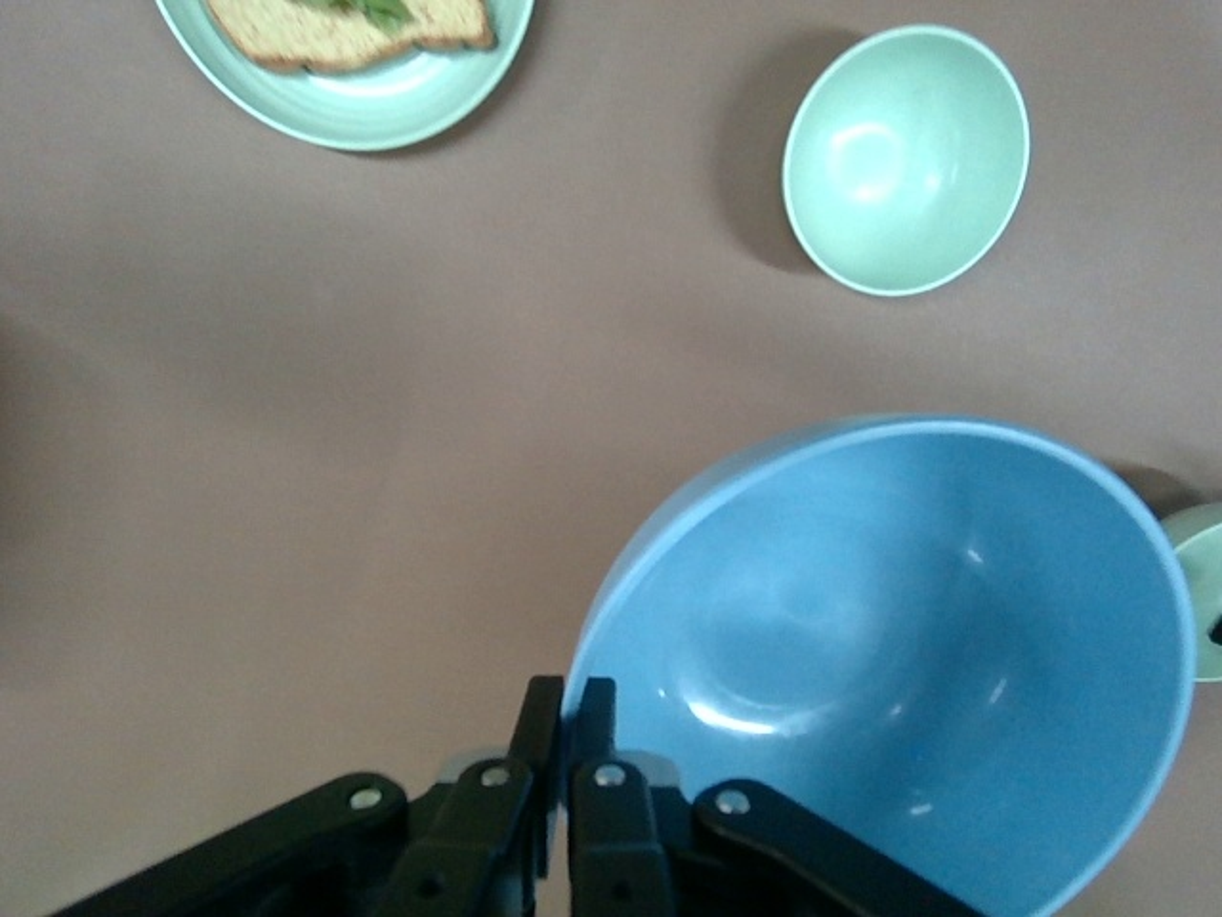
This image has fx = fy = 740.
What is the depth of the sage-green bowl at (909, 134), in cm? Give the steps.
Physical span ≈ 13.3 cm
Opposite edges: (796, 116), (1016, 204)
Apparent span = √((1016 - 796)² + (204 - 116)²) = 237 px
Depth = focal length · physical span / apparent span = 740 · 13.3 / 237 = 41.5 cm
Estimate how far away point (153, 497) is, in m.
0.486
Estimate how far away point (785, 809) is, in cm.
10.8
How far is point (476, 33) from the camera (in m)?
0.385
